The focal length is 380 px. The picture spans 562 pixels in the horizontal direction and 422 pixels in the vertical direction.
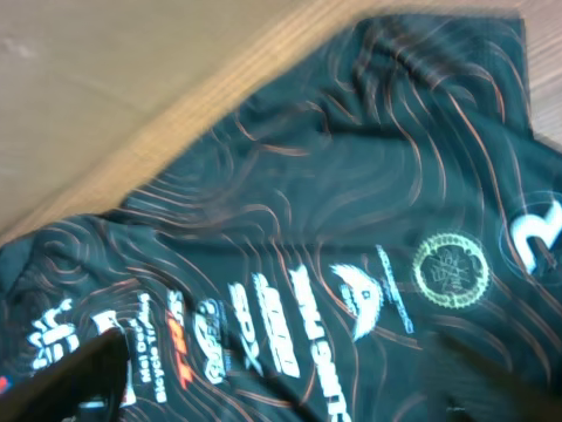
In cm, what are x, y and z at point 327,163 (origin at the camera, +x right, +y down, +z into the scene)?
(3.4, -3.5, 27.9)

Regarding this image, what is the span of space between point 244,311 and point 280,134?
141mm

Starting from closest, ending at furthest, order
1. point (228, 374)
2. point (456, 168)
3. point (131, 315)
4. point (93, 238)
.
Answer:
1. point (456, 168)
2. point (228, 374)
3. point (131, 315)
4. point (93, 238)

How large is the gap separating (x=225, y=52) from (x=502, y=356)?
12.07 inches

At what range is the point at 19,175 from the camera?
389mm

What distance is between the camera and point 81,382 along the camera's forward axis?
70mm

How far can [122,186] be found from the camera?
387 millimetres

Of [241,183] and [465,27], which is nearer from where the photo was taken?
[465,27]

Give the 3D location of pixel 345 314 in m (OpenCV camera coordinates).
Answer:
(0.043, 0.069, 0.254)

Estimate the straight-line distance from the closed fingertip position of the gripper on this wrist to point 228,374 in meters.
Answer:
0.217

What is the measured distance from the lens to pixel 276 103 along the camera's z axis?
306 mm

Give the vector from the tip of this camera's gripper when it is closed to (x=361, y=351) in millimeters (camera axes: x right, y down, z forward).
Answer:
(54, 56, 150)

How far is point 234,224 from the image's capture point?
0.310 m

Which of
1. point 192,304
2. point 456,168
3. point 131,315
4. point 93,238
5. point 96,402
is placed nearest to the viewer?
point 96,402

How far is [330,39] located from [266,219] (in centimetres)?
14.9

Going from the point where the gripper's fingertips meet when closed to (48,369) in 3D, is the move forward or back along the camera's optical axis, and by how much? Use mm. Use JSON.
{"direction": "back", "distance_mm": 27}

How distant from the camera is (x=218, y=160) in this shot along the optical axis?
12.98 inches

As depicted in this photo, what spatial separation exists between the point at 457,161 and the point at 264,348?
184mm

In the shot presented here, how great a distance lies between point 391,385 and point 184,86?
0.988 ft

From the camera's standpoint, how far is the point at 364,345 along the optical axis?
0.804 ft

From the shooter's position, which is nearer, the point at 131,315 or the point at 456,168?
the point at 456,168

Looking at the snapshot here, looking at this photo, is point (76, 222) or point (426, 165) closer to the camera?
point (426, 165)

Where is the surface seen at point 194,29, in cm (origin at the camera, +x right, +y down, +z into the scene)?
(-6.9, -14.5, 30.2)

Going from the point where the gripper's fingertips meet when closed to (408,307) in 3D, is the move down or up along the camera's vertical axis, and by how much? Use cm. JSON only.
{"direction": "down", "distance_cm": 2.5}

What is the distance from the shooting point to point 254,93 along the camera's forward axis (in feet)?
1.055

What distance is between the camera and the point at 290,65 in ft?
1.014

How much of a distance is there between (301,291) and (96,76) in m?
0.240
